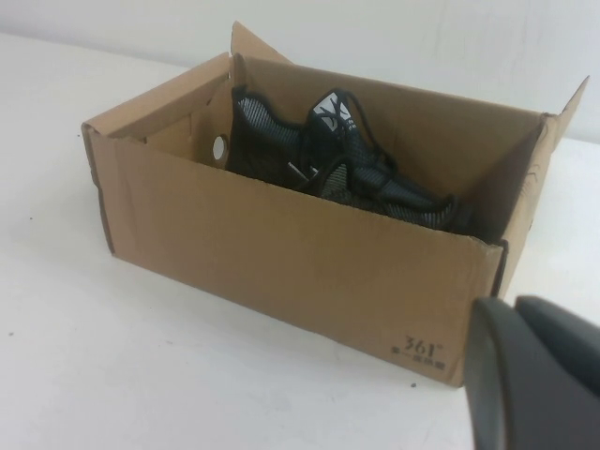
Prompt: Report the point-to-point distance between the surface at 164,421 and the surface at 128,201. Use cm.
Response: About 18.0 centimetres apart.

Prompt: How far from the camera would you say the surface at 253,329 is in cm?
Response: The surface at 253,329 sits about 44.3 centimetres away.

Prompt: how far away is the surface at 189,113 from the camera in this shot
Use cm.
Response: 54.8 centimetres, roughly.

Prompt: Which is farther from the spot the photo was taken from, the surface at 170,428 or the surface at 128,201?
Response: The surface at 128,201, it's more distant.

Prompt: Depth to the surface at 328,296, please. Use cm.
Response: I'd say 41.1 centimetres.

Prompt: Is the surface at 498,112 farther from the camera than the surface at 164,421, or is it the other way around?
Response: It's the surface at 498,112.

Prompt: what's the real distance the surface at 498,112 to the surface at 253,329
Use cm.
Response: Straight line: 28.1 centimetres.

